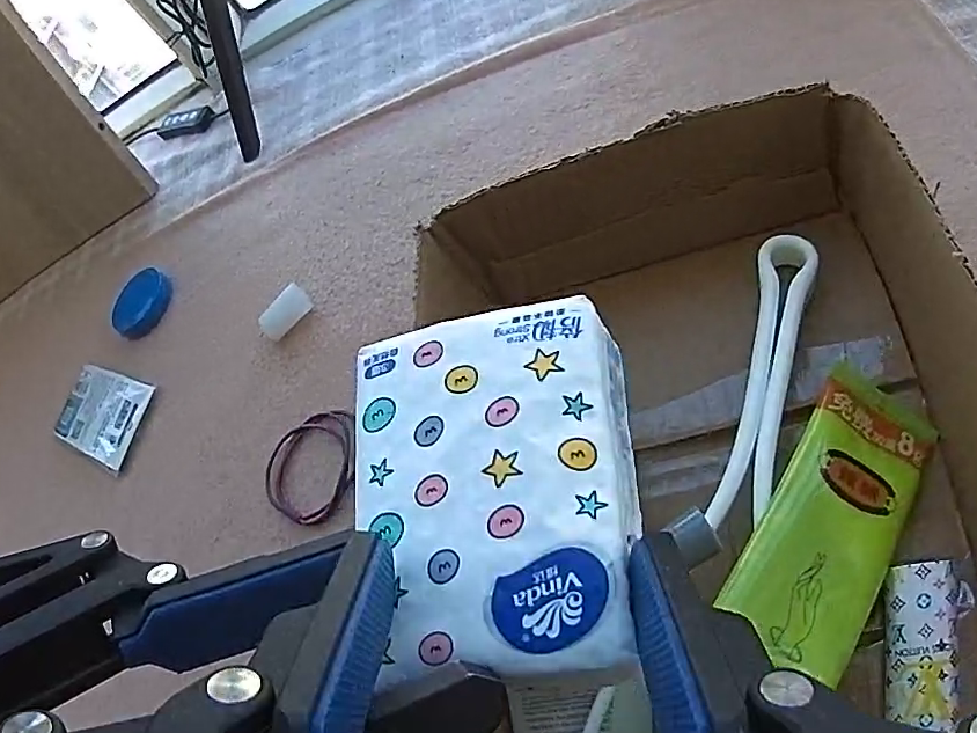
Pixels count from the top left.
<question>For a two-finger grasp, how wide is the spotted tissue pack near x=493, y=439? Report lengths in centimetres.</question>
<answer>5.3</answer>
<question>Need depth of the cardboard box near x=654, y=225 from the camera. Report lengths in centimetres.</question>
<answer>27.0</answer>
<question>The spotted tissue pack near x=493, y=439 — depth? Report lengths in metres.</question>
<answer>0.131</answer>
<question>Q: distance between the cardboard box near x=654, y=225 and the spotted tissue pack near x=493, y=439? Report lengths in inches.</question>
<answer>6.5</answer>
